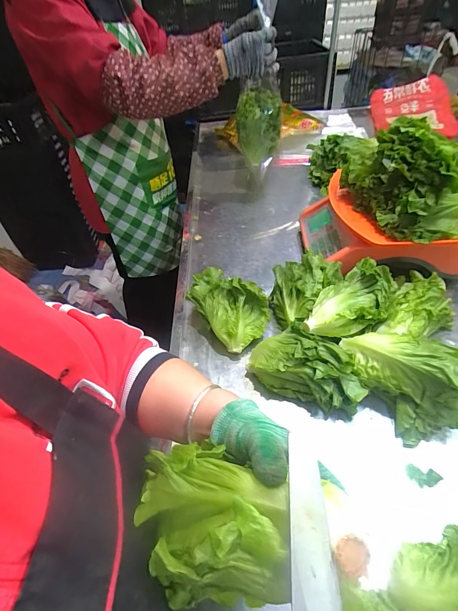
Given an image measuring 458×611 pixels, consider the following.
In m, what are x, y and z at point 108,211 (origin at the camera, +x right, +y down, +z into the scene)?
(-0.364, -0.284, 1.006)

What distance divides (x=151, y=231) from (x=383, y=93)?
1.19 m

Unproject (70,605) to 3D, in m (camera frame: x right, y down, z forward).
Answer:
(-0.083, 0.156, 0.173)

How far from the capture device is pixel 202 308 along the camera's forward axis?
0.59 m

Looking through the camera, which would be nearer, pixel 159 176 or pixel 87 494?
pixel 87 494

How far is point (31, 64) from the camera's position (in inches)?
30.67

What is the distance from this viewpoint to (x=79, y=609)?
174 millimetres

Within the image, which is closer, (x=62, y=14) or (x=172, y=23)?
(x=62, y=14)

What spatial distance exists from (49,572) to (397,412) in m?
0.45

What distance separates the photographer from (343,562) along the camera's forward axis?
0.597 feet

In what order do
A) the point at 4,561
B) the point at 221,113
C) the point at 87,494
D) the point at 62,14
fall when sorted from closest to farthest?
the point at 4,561 < the point at 87,494 < the point at 62,14 < the point at 221,113

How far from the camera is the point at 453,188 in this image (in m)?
0.52

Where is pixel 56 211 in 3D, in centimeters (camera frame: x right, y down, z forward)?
(-95.6, -52.2, 183.8)

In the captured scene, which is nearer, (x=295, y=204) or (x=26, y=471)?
(x=26, y=471)

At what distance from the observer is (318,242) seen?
2.483 feet

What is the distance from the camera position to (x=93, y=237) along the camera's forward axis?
2.06 meters

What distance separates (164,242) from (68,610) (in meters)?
1.05

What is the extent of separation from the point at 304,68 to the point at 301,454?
1.64 metres

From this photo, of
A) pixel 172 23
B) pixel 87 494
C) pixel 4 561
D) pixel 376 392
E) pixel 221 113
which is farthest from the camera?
pixel 172 23

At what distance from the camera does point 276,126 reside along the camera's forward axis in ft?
3.08

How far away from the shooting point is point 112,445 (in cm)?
25.1

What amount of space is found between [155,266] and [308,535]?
3.422 ft

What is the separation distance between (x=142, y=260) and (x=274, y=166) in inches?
21.74
